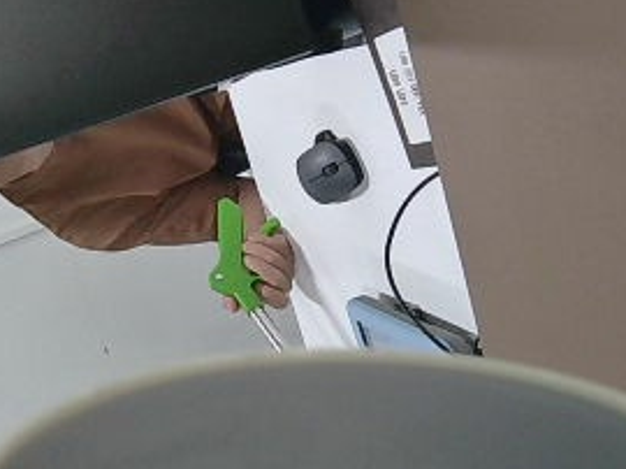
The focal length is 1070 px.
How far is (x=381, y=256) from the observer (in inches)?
43.21

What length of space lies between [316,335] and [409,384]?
124.6cm

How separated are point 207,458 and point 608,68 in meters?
0.387

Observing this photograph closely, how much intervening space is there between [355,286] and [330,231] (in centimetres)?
6.8

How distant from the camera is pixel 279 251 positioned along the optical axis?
132.2cm

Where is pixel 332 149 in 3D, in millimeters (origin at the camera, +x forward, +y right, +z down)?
(1051, 19, -83)

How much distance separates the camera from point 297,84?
112.0 cm

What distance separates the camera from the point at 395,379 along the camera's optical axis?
14.8 centimetres

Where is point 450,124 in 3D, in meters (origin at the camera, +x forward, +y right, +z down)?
(0.642, 0.081, -0.065)

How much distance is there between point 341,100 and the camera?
1.032m

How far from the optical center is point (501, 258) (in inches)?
25.50

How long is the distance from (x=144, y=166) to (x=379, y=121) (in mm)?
640

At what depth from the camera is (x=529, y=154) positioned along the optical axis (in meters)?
0.576

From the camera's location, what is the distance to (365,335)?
44.48 inches

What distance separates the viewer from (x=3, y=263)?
8.144ft

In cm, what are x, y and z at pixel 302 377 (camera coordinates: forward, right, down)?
(14.9, -0.2, 2.0)
